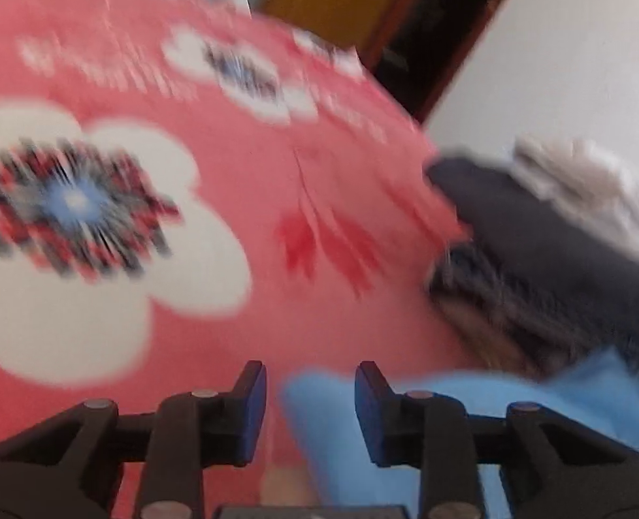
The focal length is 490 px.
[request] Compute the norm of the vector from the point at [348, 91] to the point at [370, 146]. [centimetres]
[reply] About 24.4 centimetres
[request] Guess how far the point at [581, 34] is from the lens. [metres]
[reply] About 1.331 metres
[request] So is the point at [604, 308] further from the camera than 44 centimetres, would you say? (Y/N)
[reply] N
